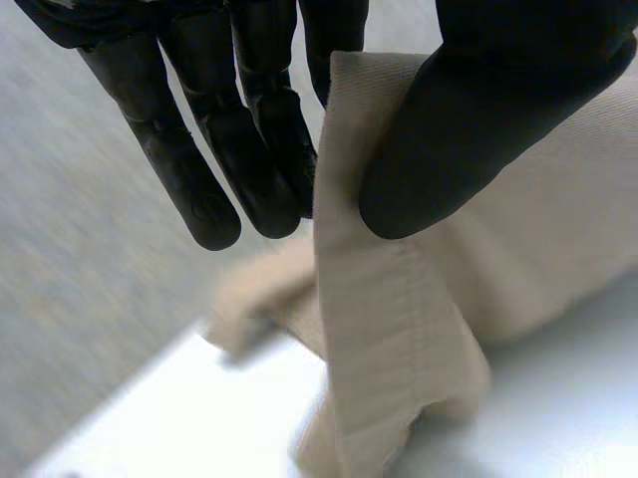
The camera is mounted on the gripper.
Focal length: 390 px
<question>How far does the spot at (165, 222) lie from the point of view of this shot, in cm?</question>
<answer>Somewhere near 57.9 centimeters.</answer>
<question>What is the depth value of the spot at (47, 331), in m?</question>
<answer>Close to 0.518 meters.</answer>
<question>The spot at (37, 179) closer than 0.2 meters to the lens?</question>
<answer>no</answer>
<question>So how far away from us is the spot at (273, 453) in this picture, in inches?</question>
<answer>Depth: 11.1 inches.</answer>
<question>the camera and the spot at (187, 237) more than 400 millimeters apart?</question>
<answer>yes</answer>
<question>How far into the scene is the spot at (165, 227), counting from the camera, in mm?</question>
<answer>Its depth is about 579 millimeters.</answer>
